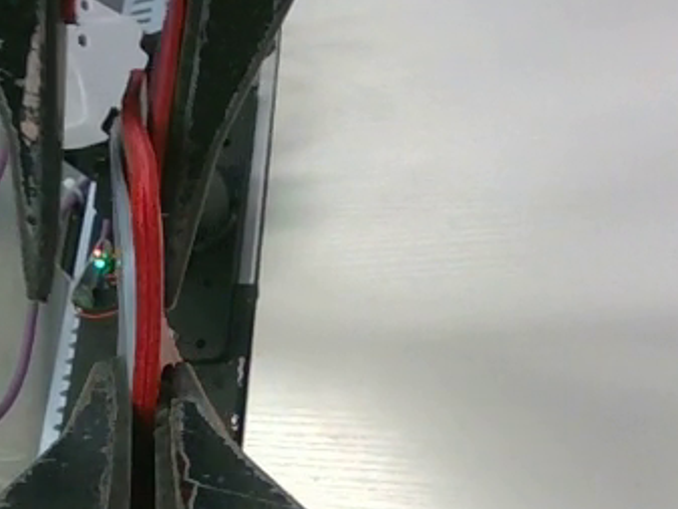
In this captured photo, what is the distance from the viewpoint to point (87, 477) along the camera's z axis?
8.9cm

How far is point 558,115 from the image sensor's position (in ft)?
1.780

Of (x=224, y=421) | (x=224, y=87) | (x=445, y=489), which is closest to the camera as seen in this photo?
(x=224, y=87)

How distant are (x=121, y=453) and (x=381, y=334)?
1.350ft

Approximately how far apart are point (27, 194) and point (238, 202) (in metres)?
0.407

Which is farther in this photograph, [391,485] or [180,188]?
[391,485]

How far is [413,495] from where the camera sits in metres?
0.464

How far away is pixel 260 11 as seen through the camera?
13.9 cm

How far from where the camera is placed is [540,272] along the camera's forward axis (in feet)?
1.650

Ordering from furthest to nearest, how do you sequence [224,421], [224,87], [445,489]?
[224,421]
[445,489]
[224,87]

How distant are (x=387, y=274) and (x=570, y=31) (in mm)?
188

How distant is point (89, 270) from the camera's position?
54.3 centimetres

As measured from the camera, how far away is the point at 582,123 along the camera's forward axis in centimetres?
53.7

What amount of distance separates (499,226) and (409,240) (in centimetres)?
5.0

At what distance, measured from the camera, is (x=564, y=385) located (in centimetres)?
47.4

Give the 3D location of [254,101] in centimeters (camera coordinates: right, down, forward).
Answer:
(-5.9, -10.4, 59.5)

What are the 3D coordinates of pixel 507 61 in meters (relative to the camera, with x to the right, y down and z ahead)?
(0.099, -0.118, 0.567)

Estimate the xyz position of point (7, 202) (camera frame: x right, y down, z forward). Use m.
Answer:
(-0.241, -0.039, 0.603)

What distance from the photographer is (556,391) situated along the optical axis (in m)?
0.474

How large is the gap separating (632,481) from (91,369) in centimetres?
30.5

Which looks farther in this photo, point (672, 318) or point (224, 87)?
point (672, 318)

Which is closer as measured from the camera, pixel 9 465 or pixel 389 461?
pixel 389 461

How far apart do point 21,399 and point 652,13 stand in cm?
44.8
